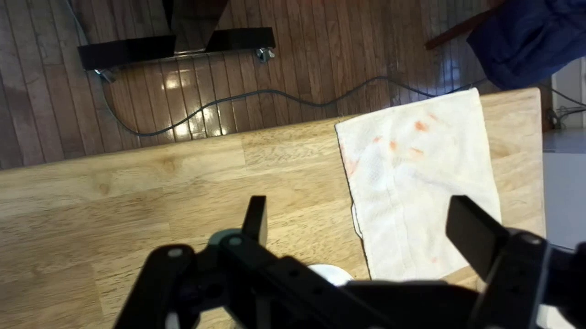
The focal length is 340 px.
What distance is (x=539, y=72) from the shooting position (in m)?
1.108

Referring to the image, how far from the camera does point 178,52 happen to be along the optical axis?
1079 mm

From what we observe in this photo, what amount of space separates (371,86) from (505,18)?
54.3 cm

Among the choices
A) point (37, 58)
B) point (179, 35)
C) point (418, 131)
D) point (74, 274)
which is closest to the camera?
point (74, 274)

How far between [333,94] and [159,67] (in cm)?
69.6

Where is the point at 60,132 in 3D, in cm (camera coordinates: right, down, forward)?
(-76.6, -11.3, 109.7)

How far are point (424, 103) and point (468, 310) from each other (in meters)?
0.459

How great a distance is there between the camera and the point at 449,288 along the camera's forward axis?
9.4 cm

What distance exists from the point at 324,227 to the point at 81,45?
109.1cm

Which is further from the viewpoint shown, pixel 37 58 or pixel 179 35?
pixel 37 58

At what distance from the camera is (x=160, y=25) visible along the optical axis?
1168mm

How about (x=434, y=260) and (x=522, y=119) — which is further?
(x=522, y=119)

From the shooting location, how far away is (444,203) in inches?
20.62

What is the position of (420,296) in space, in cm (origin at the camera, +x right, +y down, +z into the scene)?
(3.4, 3.5, 9.1)

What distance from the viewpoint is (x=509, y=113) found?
22.68 inches

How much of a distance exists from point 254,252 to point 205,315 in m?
0.341

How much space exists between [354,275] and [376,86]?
1.199 m

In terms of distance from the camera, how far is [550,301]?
11.3 cm

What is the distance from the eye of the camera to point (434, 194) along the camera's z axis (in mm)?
516

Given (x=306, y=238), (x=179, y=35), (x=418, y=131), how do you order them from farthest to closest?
(x=179, y=35) > (x=418, y=131) > (x=306, y=238)

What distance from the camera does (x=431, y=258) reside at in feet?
1.711

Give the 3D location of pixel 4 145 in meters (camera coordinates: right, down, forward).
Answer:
(-0.907, -0.068, 1.048)

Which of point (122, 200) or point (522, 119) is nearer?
point (122, 200)
